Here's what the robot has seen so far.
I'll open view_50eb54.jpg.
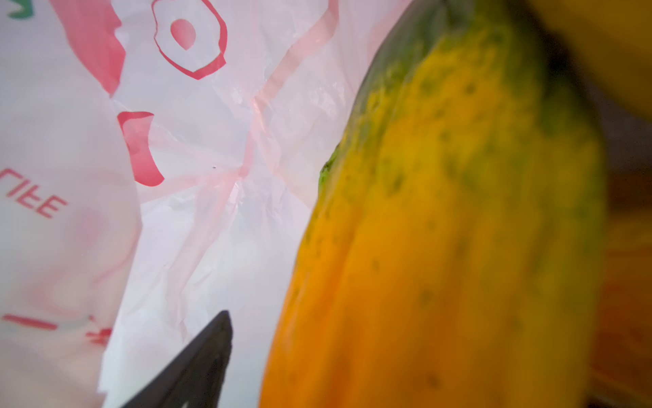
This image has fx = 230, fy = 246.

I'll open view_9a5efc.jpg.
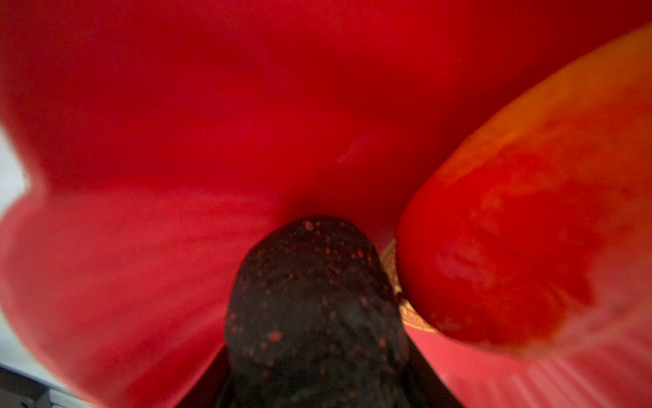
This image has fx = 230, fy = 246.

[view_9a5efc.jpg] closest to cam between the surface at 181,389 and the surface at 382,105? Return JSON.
{"value": "surface at 382,105"}
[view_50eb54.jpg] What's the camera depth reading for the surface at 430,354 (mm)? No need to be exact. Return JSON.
{"value_mm": 40}
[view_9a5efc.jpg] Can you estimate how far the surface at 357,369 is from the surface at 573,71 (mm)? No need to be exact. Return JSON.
{"value_mm": 75}
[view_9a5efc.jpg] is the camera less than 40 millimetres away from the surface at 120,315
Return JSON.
{"value": false}
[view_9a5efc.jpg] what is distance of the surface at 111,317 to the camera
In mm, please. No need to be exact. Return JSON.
{"value_mm": 69}
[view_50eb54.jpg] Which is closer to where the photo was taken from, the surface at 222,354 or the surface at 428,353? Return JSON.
{"value": "surface at 428,353"}
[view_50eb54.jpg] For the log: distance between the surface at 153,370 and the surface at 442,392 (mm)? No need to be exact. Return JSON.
{"value_mm": 275}
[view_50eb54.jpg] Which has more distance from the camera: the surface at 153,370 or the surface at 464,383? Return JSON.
{"value": "surface at 153,370"}
